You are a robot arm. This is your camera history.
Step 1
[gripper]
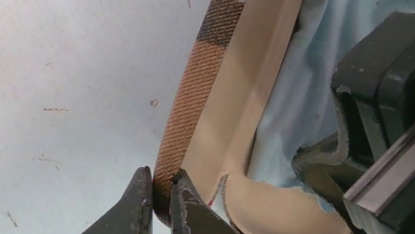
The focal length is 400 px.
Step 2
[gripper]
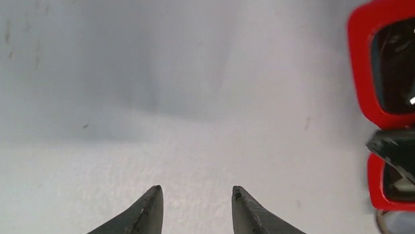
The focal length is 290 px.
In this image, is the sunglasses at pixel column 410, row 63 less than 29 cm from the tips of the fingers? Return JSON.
{"answer": true}
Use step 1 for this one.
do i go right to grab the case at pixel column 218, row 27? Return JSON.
{"answer": true}
